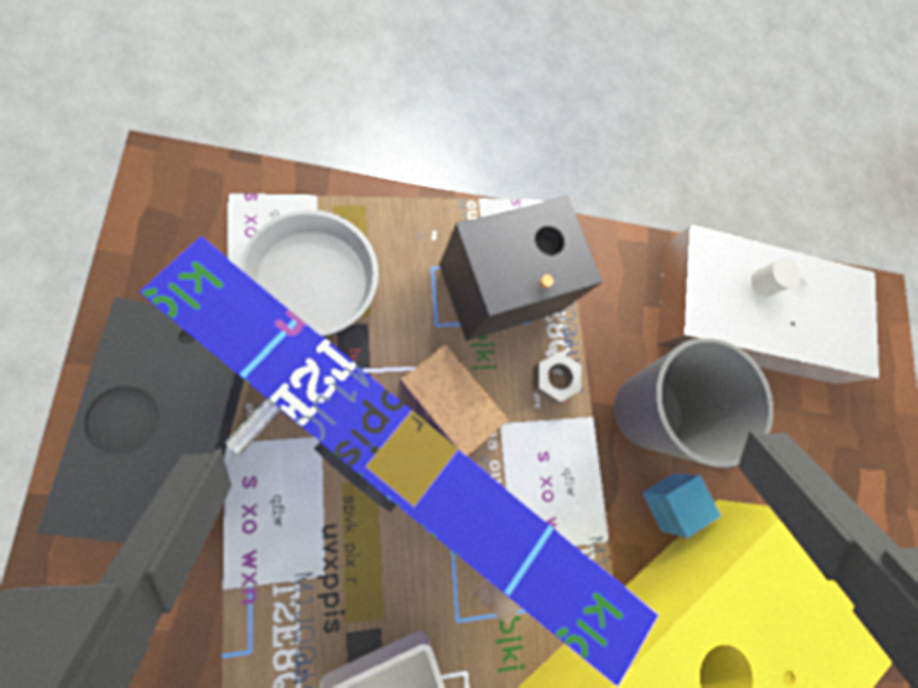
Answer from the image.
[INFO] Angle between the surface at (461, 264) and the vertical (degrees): 1°
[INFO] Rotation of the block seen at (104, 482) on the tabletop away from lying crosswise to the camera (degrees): 81°
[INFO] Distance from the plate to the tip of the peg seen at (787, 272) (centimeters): 2.3 centimetres
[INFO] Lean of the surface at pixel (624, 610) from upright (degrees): 90°
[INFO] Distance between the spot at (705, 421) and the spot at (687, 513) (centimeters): 6.8 centimetres
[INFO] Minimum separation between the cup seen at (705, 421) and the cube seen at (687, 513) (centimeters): 1.7 centimetres
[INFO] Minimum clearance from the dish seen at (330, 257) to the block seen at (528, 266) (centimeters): 4.9 centimetres
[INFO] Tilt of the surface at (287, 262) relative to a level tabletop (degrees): 0°
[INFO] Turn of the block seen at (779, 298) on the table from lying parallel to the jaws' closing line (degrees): 11°
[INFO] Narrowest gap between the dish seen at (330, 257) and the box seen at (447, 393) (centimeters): 5.1 centimetres
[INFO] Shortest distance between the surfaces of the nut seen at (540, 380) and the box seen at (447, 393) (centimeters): 3.4 centimetres
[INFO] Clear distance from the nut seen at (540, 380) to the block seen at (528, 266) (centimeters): 3.1 centimetres
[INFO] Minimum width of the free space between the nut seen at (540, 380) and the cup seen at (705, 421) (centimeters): 3.3 centimetres
